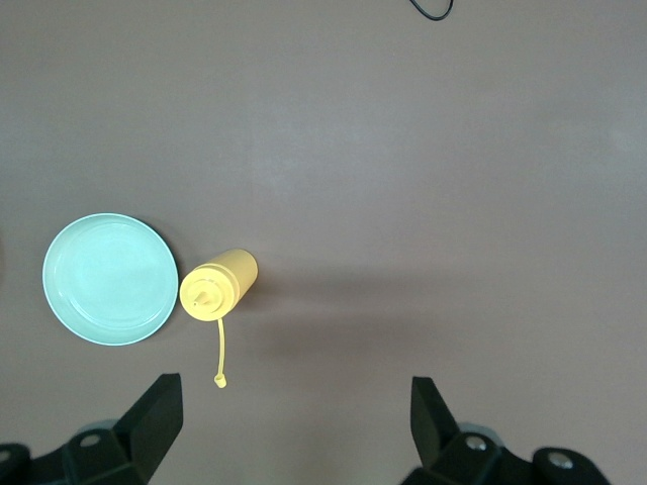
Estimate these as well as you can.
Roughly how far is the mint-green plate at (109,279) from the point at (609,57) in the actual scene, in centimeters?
Roughly 81.3 cm

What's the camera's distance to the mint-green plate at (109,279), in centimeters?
Roughly 58.8 cm

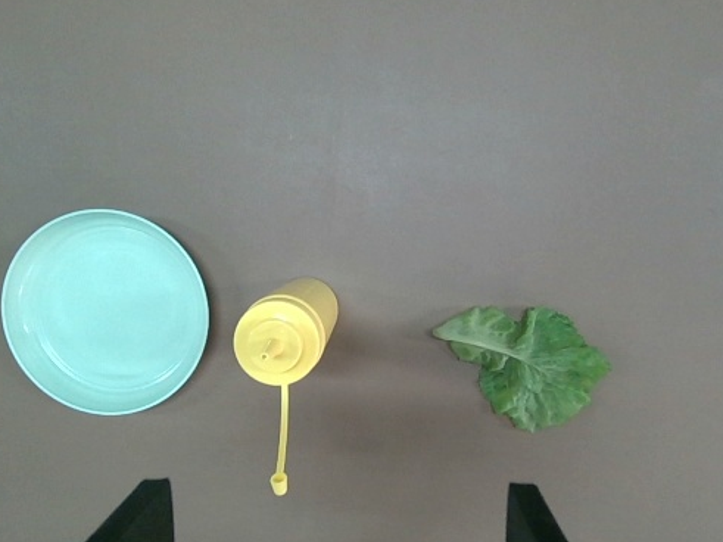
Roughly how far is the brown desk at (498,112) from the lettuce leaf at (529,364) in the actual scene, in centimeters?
Roughly 24.3 cm

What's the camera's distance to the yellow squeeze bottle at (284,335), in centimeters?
Roughly 39.9 cm

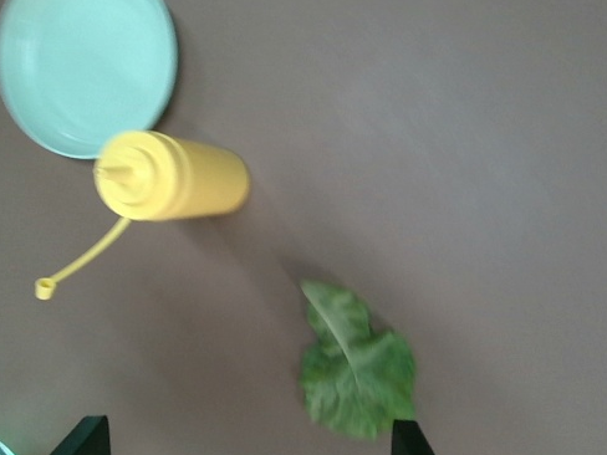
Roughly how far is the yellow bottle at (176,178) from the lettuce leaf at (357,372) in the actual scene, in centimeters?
Roughly 25.7 cm

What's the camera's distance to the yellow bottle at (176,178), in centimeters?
Roughly 32.1 cm

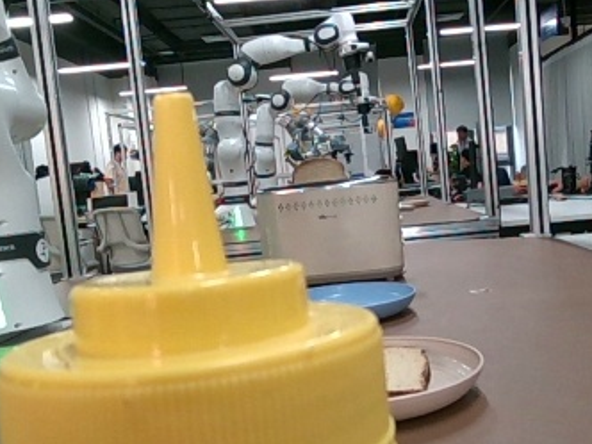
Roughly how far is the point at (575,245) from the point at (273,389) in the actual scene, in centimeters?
Roughly 144.8 cm

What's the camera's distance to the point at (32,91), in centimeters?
Roughly 111.0 cm

